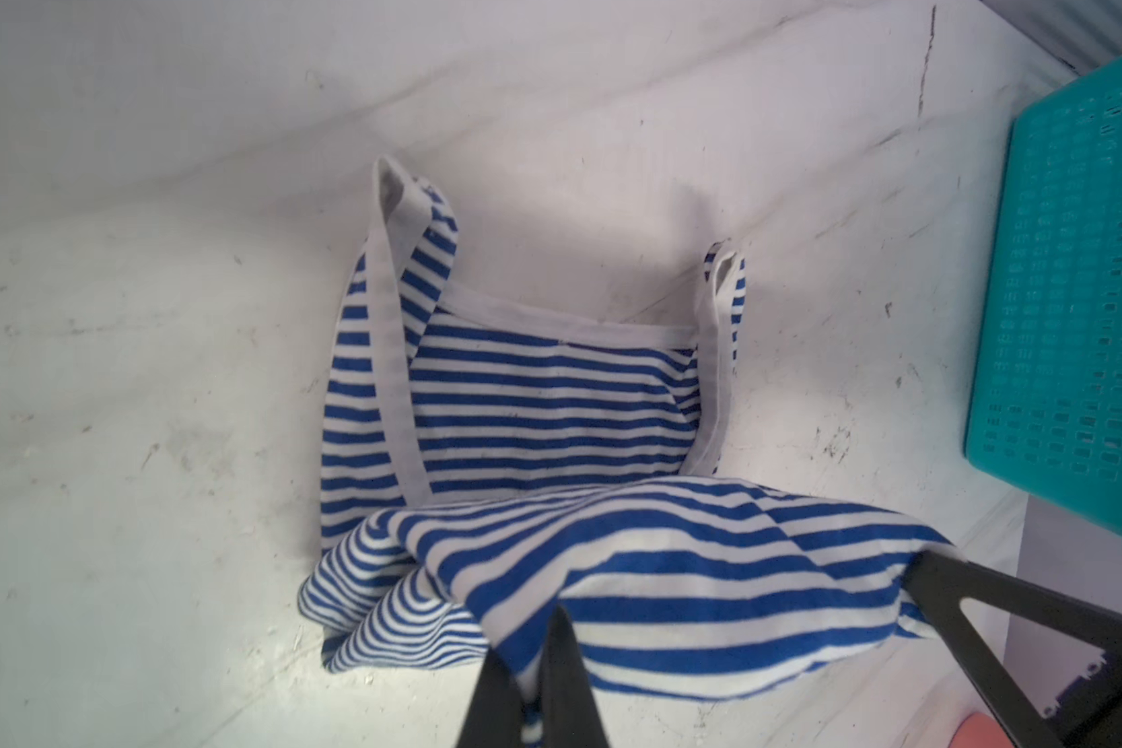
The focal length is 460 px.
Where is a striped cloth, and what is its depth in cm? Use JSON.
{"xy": [719, 583], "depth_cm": 11.1}
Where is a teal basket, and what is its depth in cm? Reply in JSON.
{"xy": [1065, 367], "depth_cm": 33.1}
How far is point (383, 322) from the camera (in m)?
0.173
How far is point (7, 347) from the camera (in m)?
0.145
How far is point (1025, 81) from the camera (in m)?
0.376
